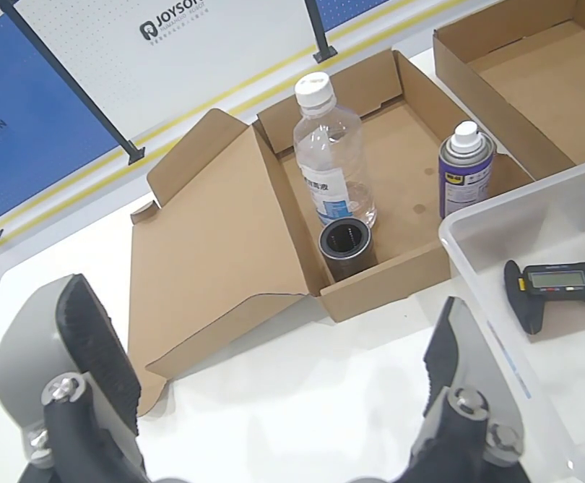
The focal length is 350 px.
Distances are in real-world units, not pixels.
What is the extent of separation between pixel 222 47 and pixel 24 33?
1138 millimetres

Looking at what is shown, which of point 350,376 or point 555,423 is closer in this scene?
point 555,423

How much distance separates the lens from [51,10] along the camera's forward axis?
1861 mm

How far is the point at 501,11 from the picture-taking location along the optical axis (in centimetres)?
49.1

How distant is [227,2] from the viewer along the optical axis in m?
2.073

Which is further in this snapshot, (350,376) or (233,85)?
(233,85)

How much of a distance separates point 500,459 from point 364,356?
0.880 ft

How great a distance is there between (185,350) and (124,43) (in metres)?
2.343

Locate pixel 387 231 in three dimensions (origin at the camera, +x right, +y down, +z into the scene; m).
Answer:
(0.109, -0.011, 0.410)

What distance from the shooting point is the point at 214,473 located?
312 millimetres

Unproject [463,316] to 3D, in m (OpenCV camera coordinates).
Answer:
(0.055, 0.024, 0.113)

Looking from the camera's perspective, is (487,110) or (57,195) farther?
(57,195)

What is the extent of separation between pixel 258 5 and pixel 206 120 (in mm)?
2023

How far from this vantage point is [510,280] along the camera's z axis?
323 mm

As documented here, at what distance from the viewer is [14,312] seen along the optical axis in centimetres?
57.7

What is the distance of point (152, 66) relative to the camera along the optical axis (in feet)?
7.249

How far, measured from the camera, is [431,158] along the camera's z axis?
450 mm
